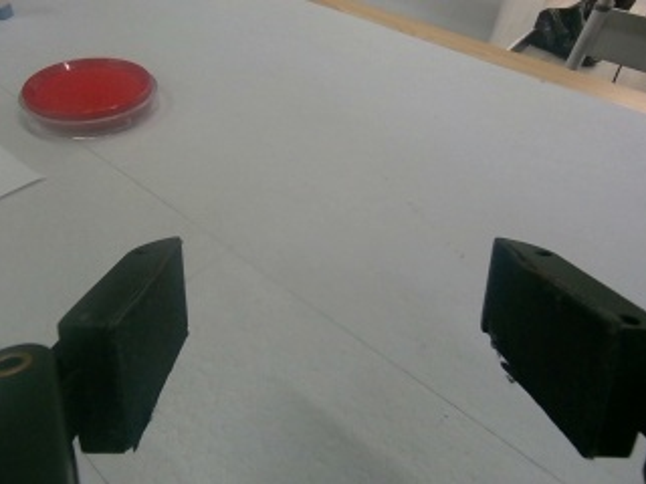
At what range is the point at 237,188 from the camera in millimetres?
225

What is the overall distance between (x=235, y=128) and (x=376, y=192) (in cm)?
9.8

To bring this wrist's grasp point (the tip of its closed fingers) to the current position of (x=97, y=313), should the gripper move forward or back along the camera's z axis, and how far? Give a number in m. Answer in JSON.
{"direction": "back", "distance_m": 0.049}

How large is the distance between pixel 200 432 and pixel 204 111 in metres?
0.20

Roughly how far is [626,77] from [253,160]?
6.351ft

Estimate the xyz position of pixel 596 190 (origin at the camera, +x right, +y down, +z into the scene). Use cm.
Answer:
(15.4, -2.9, 25.7)

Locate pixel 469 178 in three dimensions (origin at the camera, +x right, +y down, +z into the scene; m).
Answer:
(0.082, -0.036, 0.253)

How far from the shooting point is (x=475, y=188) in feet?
0.81

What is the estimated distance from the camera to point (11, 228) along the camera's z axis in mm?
188

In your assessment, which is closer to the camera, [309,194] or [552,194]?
[309,194]

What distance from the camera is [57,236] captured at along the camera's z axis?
0.19 m

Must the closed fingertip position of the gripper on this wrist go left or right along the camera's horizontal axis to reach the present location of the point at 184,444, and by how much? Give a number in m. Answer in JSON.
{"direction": "left", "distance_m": 0.045}

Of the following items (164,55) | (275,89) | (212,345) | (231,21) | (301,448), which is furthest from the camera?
(231,21)

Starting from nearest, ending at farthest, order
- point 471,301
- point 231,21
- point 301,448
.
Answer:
point 301,448 → point 471,301 → point 231,21

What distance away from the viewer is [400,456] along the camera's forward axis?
0.457 feet

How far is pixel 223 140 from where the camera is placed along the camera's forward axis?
0.25m

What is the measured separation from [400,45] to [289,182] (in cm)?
22.2

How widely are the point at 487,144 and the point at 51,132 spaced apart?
0.859 feet

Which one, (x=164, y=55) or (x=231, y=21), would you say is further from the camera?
(x=231, y=21)

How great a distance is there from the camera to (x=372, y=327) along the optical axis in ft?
0.57

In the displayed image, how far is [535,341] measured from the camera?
85 millimetres

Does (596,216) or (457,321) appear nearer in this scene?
(457,321)

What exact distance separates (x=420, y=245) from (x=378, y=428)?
3.64 inches

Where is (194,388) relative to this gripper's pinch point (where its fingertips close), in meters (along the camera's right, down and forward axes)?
(-0.046, 0.042, 0.034)

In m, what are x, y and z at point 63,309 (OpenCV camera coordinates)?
(-0.100, 0.026, 0.162)

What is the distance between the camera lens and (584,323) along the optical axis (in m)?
0.07

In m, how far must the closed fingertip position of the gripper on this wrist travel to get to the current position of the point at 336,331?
0.06
